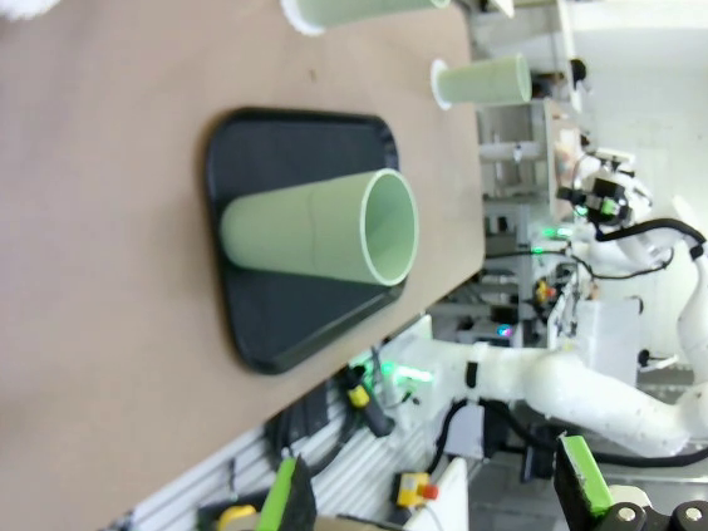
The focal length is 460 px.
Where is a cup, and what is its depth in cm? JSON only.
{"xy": [344, 227], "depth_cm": 30.8}
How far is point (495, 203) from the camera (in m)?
2.274
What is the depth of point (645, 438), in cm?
75.0
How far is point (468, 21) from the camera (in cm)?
315.0
